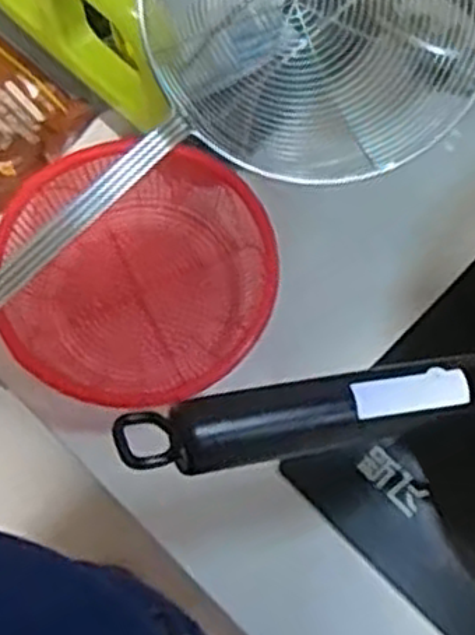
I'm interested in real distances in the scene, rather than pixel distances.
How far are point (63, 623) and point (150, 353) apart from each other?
0.254 m

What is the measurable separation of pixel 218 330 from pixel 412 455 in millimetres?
150

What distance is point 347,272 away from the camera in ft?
2.162

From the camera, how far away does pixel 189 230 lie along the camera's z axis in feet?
2.026

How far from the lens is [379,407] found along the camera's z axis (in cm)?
40.3

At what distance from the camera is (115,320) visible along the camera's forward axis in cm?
62.0

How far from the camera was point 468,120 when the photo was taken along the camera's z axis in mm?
669

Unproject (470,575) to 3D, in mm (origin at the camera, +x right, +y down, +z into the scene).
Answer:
(143, 158, 575)

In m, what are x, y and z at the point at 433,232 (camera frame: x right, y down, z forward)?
(0.139, -0.060, 0.647)

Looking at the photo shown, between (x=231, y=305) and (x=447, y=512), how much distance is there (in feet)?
0.627

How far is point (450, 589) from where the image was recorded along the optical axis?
1.891 feet

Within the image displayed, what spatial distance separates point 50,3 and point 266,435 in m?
0.342

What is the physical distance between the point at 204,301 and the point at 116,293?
5.9 centimetres

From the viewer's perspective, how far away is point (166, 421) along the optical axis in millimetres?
391

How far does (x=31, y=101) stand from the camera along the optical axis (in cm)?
65.2

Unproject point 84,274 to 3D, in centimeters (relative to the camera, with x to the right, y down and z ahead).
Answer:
(-10.2, -2.9, 61.8)

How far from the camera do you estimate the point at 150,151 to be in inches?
16.08
